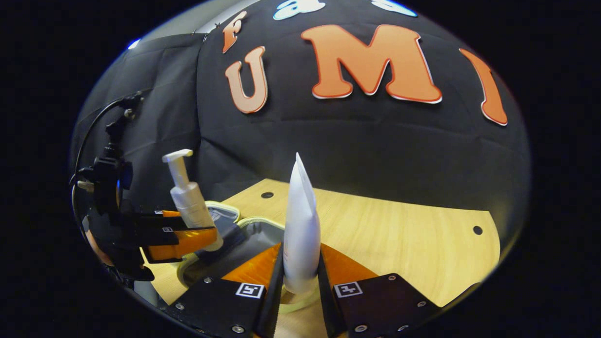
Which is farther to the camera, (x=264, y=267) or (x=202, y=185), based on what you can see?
(x=202, y=185)

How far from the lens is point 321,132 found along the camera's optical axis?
492 mm

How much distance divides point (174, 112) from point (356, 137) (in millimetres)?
832

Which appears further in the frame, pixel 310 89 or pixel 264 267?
pixel 310 89

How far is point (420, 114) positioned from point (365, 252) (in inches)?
16.80

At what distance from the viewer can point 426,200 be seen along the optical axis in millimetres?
411

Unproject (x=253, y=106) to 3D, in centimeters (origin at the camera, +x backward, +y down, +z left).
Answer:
(-55.5, -28.0, 18.1)

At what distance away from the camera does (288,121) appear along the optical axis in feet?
1.734

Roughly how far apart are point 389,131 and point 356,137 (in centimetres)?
10.1

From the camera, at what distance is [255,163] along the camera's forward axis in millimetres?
734

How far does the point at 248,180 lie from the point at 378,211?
0.657 metres

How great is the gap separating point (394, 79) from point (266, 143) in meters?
0.532

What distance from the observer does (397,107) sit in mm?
329

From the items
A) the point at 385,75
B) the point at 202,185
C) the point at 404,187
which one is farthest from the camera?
the point at 202,185

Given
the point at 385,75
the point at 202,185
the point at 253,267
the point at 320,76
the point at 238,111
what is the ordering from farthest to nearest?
the point at 202,185
the point at 238,111
the point at 320,76
the point at 385,75
the point at 253,267

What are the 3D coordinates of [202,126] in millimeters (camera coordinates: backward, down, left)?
(-759, -291, 567)

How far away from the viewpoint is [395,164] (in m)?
0.419

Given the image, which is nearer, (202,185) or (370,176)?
(370,176)

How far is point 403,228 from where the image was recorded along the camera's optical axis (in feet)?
1.187

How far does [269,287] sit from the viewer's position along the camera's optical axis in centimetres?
6.7

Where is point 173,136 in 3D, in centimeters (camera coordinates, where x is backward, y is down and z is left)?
(-58.6, -19.7, 63.9)

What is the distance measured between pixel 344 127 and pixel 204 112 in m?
0.736

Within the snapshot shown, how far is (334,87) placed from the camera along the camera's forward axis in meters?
0.388
